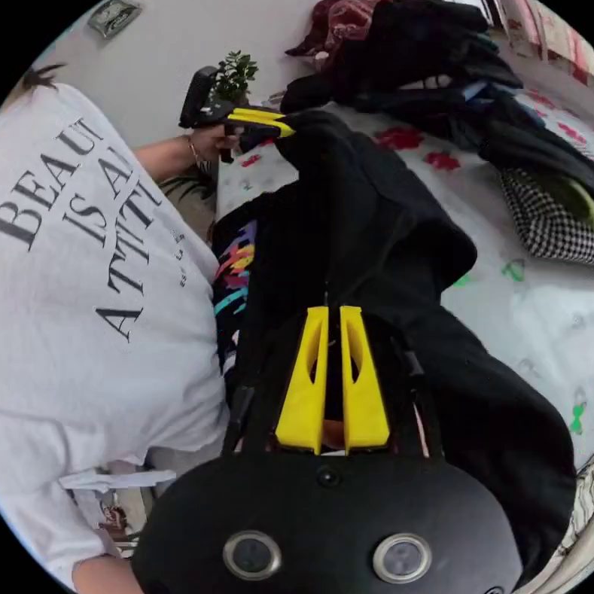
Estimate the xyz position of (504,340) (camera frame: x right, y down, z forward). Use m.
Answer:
(0.359, 0.070, 0.246)

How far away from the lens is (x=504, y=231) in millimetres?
310

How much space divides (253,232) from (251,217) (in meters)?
0.064

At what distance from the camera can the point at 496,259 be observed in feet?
0.991

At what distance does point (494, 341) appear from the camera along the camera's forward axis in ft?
0.840

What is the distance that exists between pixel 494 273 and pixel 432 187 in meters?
0.283

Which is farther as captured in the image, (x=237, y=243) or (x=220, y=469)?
(x=237, y=243)

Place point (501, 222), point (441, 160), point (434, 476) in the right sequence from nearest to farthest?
point (434, 476)
point (501, 222)
point (441, 160)

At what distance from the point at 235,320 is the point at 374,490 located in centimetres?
49.8

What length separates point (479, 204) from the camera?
362 millimetres

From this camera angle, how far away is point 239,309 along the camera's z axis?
0.512 metres

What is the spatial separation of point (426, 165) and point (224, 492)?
0.738 m

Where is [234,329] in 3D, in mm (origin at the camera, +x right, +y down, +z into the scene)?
(-151, 75, 492)

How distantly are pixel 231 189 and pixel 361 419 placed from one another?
3.397 ft

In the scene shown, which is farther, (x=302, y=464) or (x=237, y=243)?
(x=237, y=243)

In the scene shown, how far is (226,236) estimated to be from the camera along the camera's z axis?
677 mm

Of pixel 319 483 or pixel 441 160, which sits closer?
pixel 319 483

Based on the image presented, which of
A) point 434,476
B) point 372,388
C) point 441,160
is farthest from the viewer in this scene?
point 441,160

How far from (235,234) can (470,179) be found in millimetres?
714

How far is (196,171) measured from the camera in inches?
67.68

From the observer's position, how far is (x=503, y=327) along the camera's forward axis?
0.255 metres

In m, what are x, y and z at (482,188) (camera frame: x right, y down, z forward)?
(0.469, -0.297, 0.370)

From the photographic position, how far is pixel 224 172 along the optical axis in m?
1.041
